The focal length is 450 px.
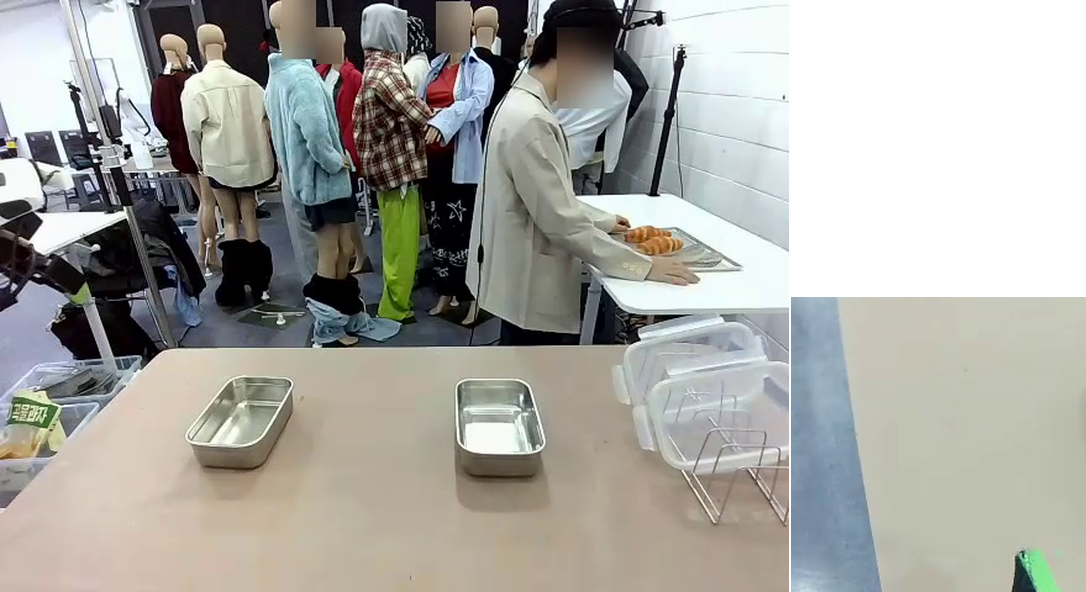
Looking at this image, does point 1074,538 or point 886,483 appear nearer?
point 1074,538

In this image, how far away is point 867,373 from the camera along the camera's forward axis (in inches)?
19.50

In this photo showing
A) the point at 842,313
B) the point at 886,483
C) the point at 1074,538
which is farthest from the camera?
the point at 842,313

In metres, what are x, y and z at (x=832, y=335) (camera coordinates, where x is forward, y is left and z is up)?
(1.504, 0.370, 0.383)

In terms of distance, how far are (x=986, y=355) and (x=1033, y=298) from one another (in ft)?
0.294

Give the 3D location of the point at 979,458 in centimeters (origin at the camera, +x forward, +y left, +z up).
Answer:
(45.8, -4.3, -1.4)

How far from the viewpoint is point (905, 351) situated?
0.494m

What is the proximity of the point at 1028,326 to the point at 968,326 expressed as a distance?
6.8 centimetres

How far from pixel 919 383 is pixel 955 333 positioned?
71 mm

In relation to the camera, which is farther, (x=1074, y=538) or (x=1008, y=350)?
(x=1008, y=350)

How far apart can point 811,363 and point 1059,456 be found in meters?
1.227

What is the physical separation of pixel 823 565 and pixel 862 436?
0.981 metres

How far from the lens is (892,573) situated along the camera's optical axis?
448 millimetres

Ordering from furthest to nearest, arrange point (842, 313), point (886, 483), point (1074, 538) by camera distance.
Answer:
point (842, 313) → point (886, 483) → point (1074, 538)

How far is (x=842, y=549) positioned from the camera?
1.341m

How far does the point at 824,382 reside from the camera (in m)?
1.471

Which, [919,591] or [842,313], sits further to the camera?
[842,313]

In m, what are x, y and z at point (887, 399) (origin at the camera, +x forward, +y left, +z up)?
(0.485, 0.056, 0.049)

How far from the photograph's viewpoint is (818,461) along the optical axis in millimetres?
1414

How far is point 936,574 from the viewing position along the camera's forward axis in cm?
44.1

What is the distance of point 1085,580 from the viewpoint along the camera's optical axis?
16.41 inches

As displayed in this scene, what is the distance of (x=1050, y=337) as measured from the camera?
47.3 centimetres

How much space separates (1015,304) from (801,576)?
1160 millimetres
